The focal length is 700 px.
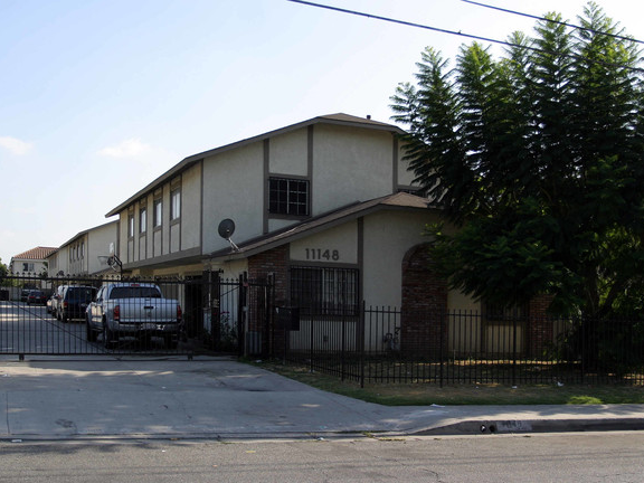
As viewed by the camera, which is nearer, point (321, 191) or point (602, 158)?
point (602, 158)

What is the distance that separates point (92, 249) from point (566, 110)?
41158 mm

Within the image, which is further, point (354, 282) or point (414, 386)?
point (354, 282)

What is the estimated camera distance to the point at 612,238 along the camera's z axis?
1663 cm

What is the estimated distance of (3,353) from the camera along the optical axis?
15.4 m

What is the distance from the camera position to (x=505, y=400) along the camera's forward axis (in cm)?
1267

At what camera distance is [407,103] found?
1860cm

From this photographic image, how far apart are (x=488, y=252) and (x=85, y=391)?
8.96 meters

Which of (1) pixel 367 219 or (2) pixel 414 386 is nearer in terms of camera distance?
(2) pixel 414 386

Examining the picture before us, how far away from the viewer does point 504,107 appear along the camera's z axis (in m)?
16.8

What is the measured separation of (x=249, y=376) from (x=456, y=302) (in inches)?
307

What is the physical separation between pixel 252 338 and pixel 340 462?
967 centimetres

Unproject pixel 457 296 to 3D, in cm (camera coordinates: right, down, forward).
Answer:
(393, 160, 2029)

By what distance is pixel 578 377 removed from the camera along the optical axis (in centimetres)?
1598

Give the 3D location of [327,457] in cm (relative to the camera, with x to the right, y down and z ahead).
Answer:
(6, 256, 832)

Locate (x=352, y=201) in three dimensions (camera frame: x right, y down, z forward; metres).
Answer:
(0.99, -1.28, 22.67)

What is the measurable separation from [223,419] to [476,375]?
7486 mm

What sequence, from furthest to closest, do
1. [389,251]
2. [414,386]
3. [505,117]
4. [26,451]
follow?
[389,251]
[505,117]
[414,386]
[26,451]

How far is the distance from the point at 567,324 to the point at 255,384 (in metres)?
10.1

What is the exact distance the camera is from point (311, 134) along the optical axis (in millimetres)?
22275

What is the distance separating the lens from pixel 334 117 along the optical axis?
22715mm

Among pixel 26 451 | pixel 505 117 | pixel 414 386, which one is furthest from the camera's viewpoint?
pixel 505 117

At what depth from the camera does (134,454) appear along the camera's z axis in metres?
8.14
